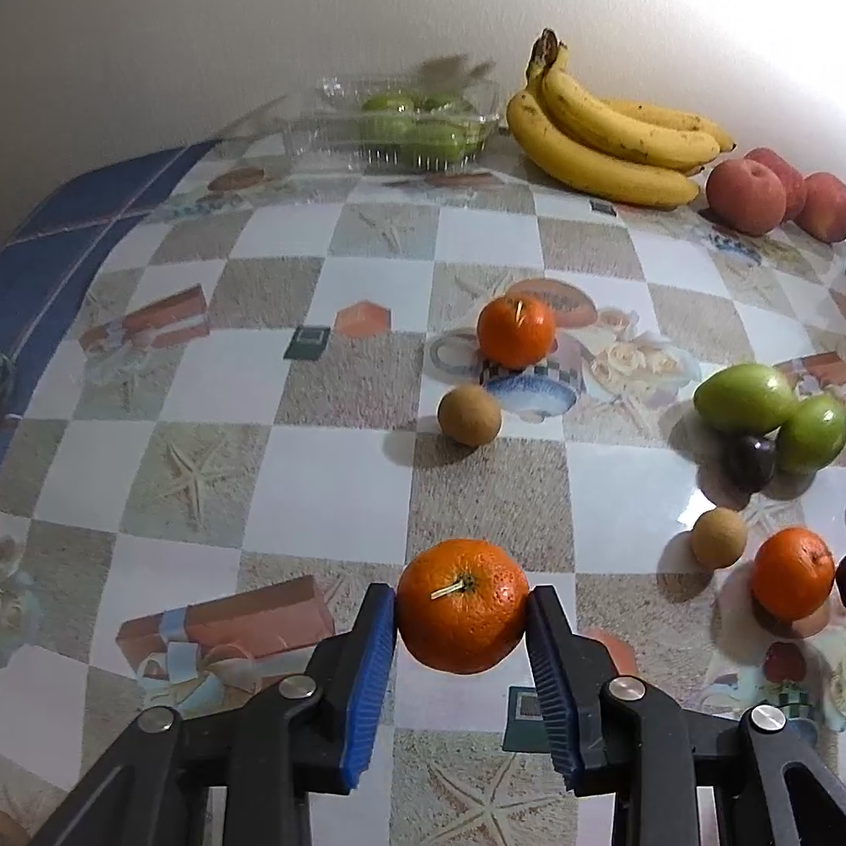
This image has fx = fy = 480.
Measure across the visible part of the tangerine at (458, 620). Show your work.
Actual size ≈ 3.5 cm
Endpoints: (452, 673), (468, 539)
Size in the image = √((468 - 452)² + (673 - 539)²) = 135 px
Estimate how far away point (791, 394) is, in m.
0.200
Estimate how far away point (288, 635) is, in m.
0.166
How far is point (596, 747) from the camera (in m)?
0.063
